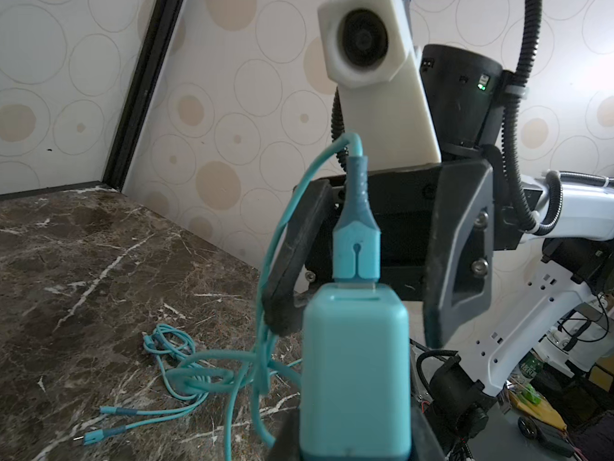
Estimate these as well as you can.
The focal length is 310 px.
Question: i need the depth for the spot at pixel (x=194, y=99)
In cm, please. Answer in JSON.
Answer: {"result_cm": 72.6}

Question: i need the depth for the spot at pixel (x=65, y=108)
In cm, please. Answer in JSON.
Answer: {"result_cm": 61.6}

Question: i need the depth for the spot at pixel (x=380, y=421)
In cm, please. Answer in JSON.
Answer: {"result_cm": 6.7}

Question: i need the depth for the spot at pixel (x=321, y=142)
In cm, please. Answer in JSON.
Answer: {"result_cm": 70.0}

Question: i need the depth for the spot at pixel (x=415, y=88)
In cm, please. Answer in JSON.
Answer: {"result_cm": 14.0}

